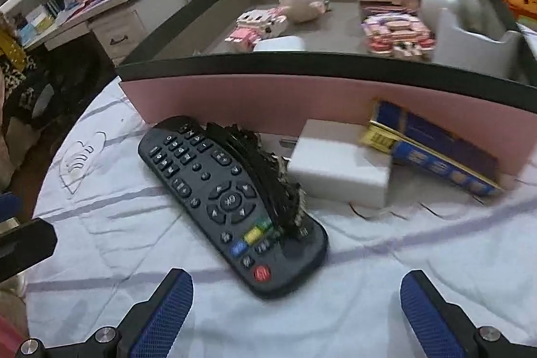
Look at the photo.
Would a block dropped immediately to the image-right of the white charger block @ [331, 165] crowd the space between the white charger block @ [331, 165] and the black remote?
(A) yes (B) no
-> (B)
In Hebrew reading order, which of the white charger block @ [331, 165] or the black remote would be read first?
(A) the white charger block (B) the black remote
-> (A)
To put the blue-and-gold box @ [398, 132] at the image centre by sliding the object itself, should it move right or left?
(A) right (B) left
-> (B)
